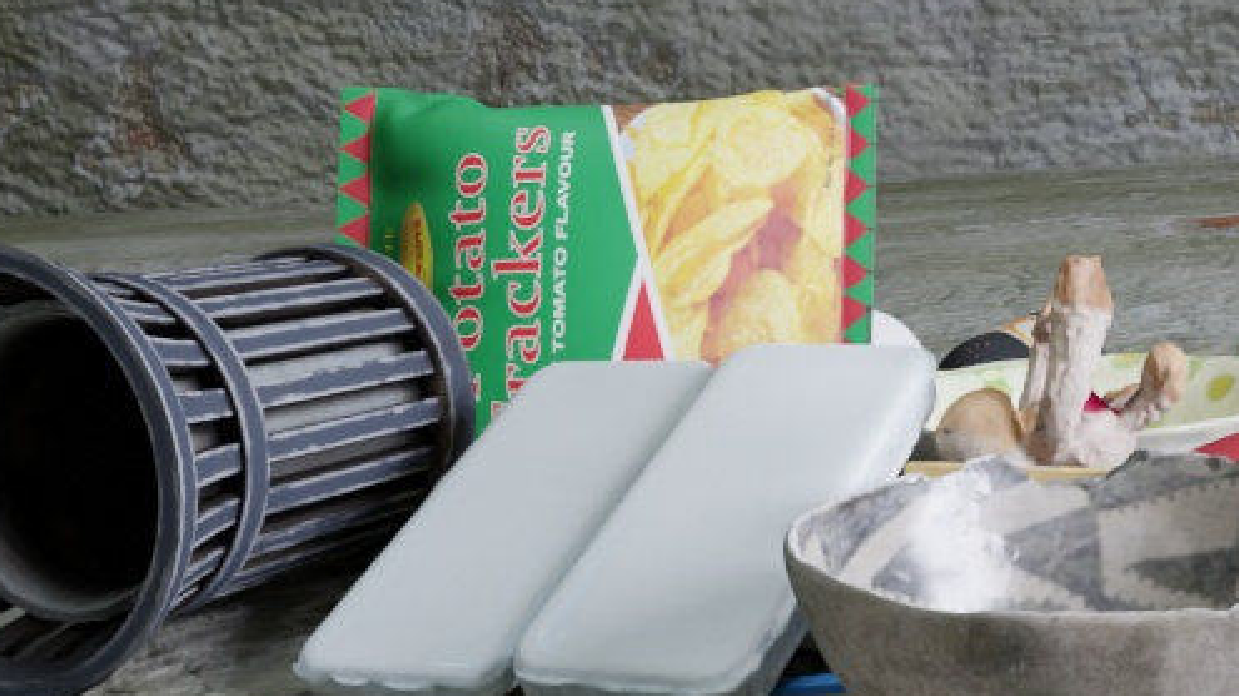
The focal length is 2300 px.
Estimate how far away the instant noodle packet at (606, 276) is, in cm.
106.0
